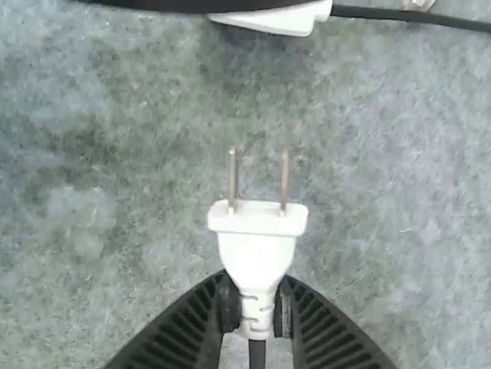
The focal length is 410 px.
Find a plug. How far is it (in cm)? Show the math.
Pixel: (258, 237)
Edges: (217, 236), (292, 261)
Span in pixels = √((292 - 217)² + (261 - 236)²) = 79 px
Physical span ≈ 2.2 cm
Depth = focal length × physical span / span in pixels = 410 × 2.2 / 79 = 11.4 cm
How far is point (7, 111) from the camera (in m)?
0.171
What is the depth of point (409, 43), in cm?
22.6
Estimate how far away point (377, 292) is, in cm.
22.5
